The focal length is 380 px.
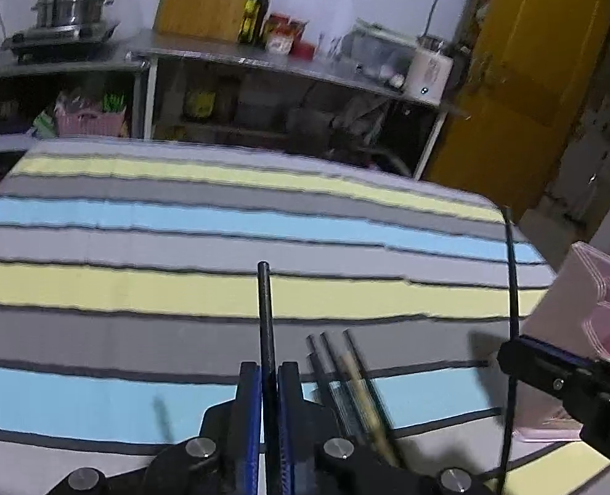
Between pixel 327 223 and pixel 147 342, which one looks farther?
pixel 327 223

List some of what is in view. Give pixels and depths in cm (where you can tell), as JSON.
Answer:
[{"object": "pink holder", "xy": [607, 317]}, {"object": "yellow door", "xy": [541, 48], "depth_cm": 124.8}, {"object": "single black chopstick", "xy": [266, 317], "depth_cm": 14.1}, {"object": "striped cloth", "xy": [154, 288], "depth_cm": 28.0}]

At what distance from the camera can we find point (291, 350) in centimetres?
27.2

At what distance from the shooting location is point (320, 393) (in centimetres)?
24.9

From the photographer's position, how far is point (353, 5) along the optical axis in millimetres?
1339

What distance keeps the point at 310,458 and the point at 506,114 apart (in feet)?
5.748

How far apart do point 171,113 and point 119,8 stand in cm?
50.1

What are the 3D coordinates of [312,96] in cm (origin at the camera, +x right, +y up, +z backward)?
(3.7, 61.2, -145.6)

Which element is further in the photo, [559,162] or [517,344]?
[559,162]

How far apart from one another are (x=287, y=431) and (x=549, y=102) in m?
1.955

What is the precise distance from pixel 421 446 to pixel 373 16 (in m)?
1.632

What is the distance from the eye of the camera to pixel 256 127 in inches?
57.33

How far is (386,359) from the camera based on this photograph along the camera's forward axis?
0.288 meters

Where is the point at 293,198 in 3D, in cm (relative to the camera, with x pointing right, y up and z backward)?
(-1.3, 5.8, -44.6)

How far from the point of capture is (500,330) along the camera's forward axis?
35.9 cm

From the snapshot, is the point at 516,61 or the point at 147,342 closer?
the point at 147,342

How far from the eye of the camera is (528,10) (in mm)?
1122

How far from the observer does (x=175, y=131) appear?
1.370m
